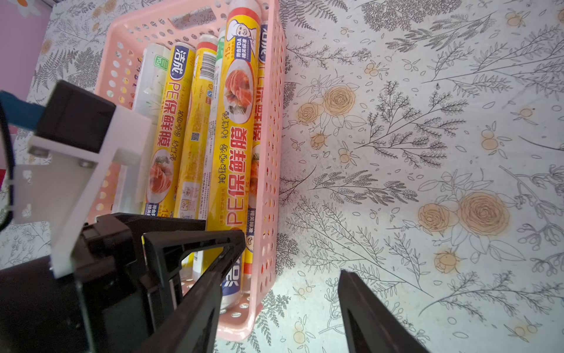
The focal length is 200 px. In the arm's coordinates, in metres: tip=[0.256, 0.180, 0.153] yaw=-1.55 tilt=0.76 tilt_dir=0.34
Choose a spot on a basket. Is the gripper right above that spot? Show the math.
Basket: pixel (272, 153)
Spot straight below the gripper: (314, 253)
Error right in the picture ≈ -0.036 m
Error up in the picture ≈ 0.098 m
Picture right, in the arm's axes = (cos(yaw), sin(yaw)) = (cos(-1.55), sin(-1.55)) = (0.021, -1.000)
Picture up, in the arm's axes = (-sin(yaw), cos(yaw)) = (1.000, 0.021)
Move = error right * picture right + error up * picture up = -0.036 * (0.021, -1.000) + 0.098 * (1.000, 0.021) = (0.097, 0.038) m
New position = tip + move = (0.256, 0.180) + (0.097, 0.038) = (0.353, 0.218) m
Distance to move = sqrt(0.097^2 + 0.038^2) = 0.104 m
Lined up (within 0.02 m)? 0.104 >= 0.02, so no
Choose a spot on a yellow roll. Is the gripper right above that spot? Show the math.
Yellow roll: pixel (234, 146)
Spot straight below the gripper: (314, 253)
Error right in the picture ≈ -0.070 m
Error up in the picture ≈ 0.100 m
Picture right, in the arm's axes = (cos(yaw), sin(yaw)) = (cos(-1.55), sin(-1.55)) = (0.021, -1.000)
Picture up, in the arm's axes = (-sin(yaw), cos(yaw)) = (1.000, 0.021)
Move = error right * picture right + error up * picture up = -0.070 * (0.021, -1.000) + 0.100 * (1.000, 0.021) = (0.099, 0.072) m
New position = tip + move = (0.256, 0.180) + (0.099, 0.072) = (0.355, 0.252) m
Distance to move = sqrt(0.099^2 + 0.072^2) = 0.122 m
Lined up (within 0.02 m)? 0.122 >= 0.02, so no
